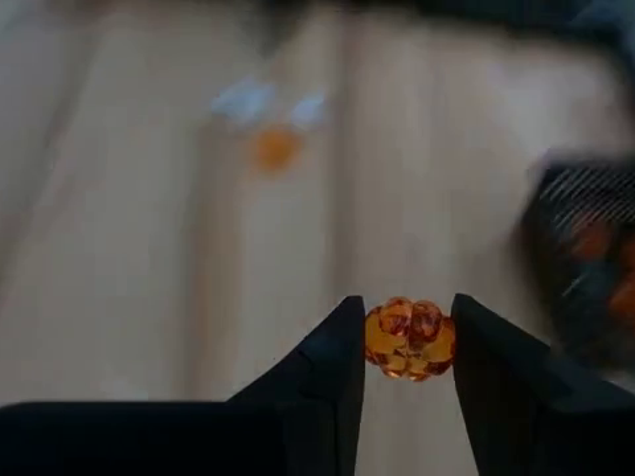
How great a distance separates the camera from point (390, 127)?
0.875ft

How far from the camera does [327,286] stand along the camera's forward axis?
0.21m

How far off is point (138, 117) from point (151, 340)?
0.13 m

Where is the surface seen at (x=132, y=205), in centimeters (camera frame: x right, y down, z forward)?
(-8.8, -1.6, 21.6)

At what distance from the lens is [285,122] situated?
0.26 m

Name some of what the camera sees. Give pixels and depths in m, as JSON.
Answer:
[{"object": "small orange pumpkin trinket", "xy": [408, 339], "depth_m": 0.107}]

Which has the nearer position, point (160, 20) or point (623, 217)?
point (623, 217)

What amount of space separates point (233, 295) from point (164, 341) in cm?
3.4

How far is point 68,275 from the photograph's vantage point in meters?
0.20

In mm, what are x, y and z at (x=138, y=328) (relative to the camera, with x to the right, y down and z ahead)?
(-74, 38, 188)

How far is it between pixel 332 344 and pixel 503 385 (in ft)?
0.10

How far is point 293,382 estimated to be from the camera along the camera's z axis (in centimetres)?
6.3

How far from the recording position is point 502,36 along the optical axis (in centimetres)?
33.4

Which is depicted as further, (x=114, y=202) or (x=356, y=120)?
(x=356, y=120)

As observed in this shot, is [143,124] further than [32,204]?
Yes

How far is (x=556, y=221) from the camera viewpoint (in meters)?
0.18

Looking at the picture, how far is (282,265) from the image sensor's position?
21.1 centimetres

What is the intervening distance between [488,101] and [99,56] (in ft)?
0.82
